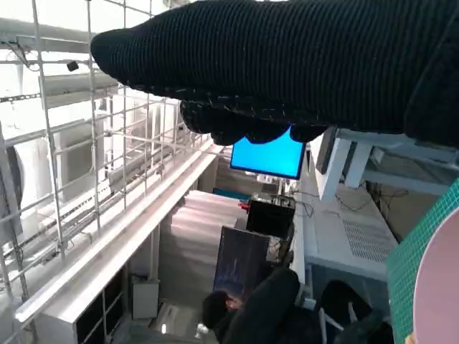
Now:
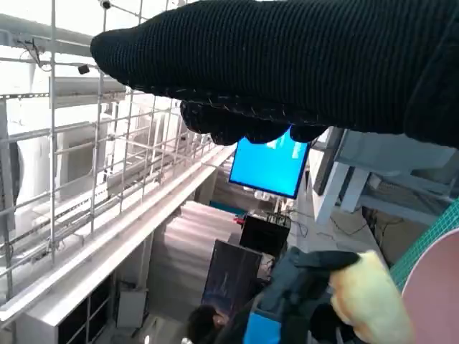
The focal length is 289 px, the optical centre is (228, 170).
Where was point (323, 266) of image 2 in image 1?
moved
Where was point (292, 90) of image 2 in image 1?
on the gripper
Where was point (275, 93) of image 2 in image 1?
on the gripper
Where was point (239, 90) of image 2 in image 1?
on the gripper
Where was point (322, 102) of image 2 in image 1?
on the gripper
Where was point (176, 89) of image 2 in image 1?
on the gripper
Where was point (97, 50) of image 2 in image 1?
on the gripper
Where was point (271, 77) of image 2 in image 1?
on the gripper
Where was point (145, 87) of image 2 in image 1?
on the gripper
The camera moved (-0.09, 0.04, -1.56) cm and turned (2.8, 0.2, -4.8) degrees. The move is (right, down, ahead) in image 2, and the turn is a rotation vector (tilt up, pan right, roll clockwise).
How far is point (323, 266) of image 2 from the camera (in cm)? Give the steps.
Match in image 1: it moved, so can't triangulate
Estimated depth ≈ 18.2 cm
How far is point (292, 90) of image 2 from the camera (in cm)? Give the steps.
Match in image 1: it moves with the camera, so can't triangulate
Estimated depth ≈ 6.4 cm
